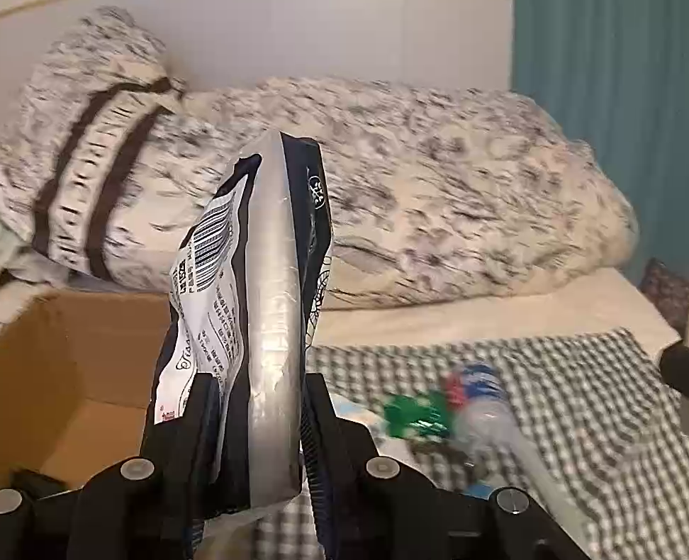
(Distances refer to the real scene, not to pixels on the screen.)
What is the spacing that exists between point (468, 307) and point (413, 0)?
93.0 centimetres

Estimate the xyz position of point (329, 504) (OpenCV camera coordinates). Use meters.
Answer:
(-0.001, 0.042, 0.075)

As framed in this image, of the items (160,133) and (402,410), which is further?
(160,133)

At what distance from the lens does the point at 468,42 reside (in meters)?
1.13

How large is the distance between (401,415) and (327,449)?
0.38 metres

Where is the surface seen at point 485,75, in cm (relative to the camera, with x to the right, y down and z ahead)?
(45.3, -60.5, 118.0)

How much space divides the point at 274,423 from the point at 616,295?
31.40 inches

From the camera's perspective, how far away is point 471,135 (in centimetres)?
79.4

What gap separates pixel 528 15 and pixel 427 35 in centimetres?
36.2

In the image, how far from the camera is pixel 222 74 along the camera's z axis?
45.02 inches

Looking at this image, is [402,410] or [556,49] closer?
[402,410]

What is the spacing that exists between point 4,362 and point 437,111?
82.4 centimetres

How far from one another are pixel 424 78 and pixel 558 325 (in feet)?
2.85

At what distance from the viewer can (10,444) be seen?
0.937 feet

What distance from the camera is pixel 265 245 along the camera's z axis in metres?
0.10

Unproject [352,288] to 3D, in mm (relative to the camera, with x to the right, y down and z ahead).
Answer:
(11, 11, 593)

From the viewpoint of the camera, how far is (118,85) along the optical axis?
611 millimetres

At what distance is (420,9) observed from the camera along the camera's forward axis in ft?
3.54

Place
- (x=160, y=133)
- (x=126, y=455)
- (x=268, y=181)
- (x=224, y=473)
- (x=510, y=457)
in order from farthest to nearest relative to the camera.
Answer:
(x=160, y=133) → (x=510, y=457) → (x=126, y=455) → (x=268, y=181) → (x=224, y=473)

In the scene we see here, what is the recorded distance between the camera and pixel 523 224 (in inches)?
25.94

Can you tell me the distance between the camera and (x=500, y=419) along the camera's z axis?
0.41 metres

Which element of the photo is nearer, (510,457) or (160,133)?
(510,457)

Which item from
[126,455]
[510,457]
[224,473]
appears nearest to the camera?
[224,473]
